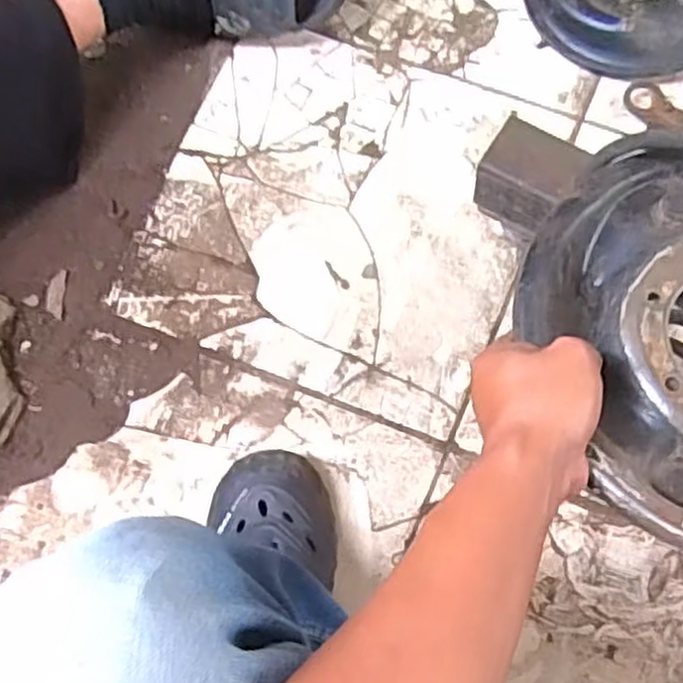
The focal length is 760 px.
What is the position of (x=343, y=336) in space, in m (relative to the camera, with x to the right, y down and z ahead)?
(0.004, -0.003, 0.793)

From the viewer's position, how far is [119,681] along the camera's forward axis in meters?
0.243

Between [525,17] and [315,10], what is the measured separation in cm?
24.0

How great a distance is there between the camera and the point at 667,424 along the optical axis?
422mm

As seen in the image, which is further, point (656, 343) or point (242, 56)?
point (242, 56)

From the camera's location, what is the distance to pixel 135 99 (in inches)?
36.04

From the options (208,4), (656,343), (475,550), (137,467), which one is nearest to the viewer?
(475,550)

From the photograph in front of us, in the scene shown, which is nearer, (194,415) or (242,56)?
(194,415)

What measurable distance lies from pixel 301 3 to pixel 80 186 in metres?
0.308

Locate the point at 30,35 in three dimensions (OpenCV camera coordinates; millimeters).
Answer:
(-293, -288, 800)

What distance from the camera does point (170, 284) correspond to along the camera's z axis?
83.6 cm

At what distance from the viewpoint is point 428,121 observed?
874 mm

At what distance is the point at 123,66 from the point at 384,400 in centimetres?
49.5

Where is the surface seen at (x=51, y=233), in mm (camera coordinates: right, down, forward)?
(-306, -111, 866)

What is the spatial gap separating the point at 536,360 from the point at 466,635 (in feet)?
0.530

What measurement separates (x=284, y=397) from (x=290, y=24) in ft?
1.331

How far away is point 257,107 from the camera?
2.955 feet

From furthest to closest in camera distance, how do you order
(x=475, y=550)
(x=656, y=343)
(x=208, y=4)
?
1. (x=208, y=4)
2. (x=656, y=343)
3. (x=475, y=550)

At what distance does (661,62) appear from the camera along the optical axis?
0.835 metres

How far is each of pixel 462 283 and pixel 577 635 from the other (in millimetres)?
370

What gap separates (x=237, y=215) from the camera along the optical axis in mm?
854

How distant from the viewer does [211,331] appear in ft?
2.665

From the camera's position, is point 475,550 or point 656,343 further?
point 656,343
